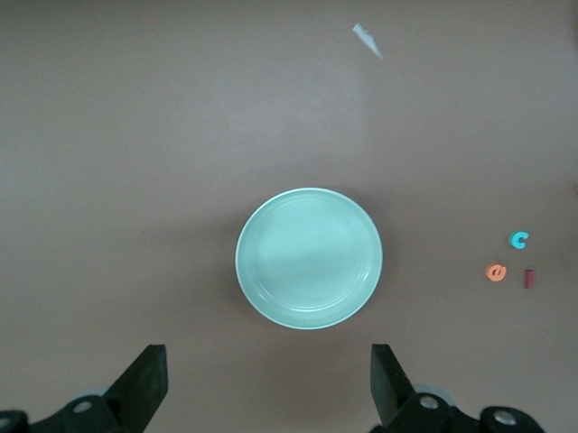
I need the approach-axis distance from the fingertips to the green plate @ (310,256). Estimated 0.330m.
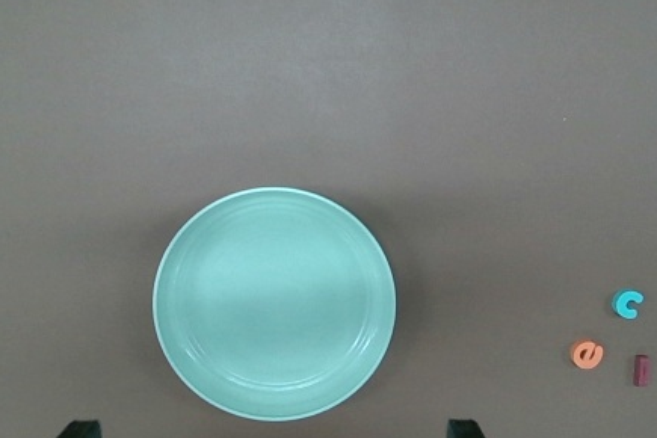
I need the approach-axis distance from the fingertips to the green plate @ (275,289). Estimated 0.333m.
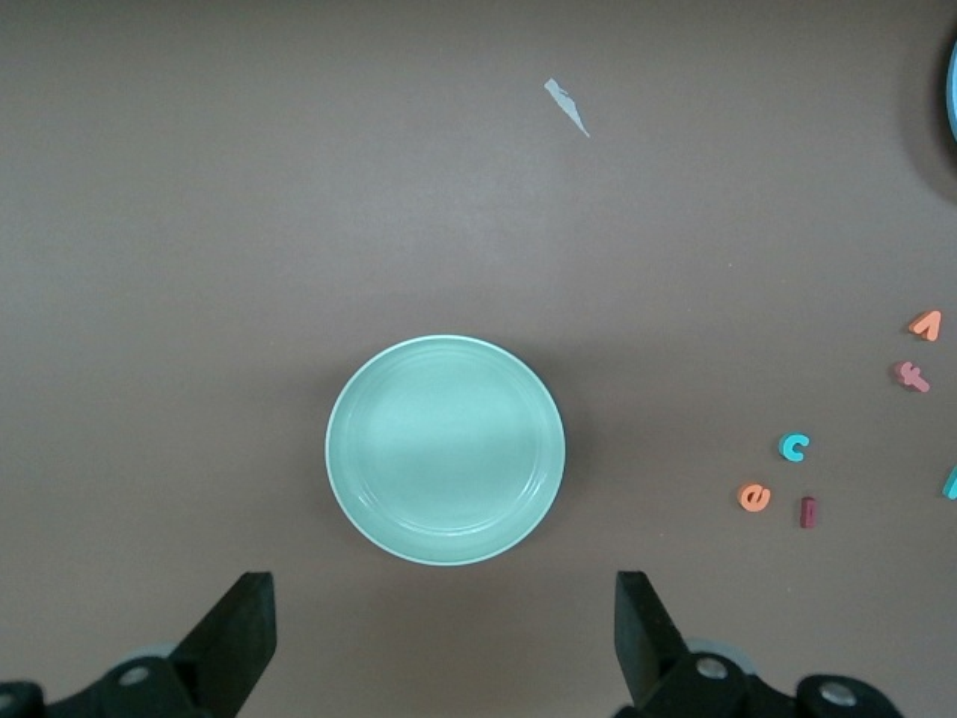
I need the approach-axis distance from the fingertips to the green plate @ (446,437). Estimated 0.336m.
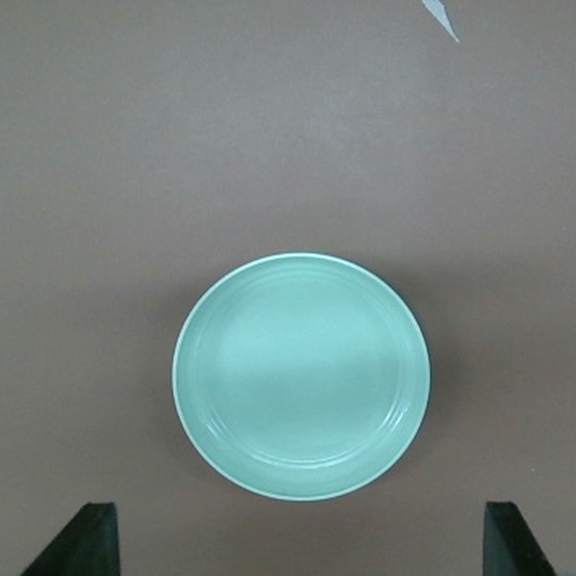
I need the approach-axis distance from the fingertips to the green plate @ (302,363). Estimated 0.335m.
